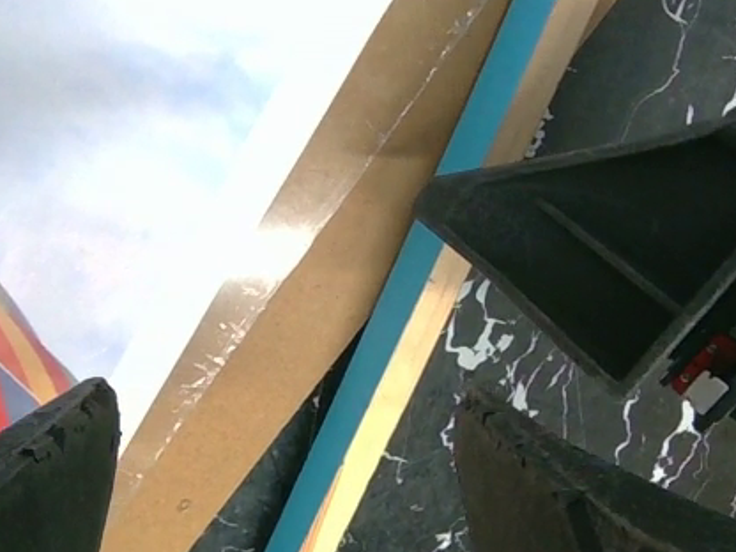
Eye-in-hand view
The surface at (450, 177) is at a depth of 21.1 cm.
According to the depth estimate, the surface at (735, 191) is 17.7 cm from the camera.
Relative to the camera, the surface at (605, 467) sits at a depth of 10.4 cm.
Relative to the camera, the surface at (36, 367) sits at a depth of 22.1 cm.
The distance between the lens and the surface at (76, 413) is 11.9 cm.
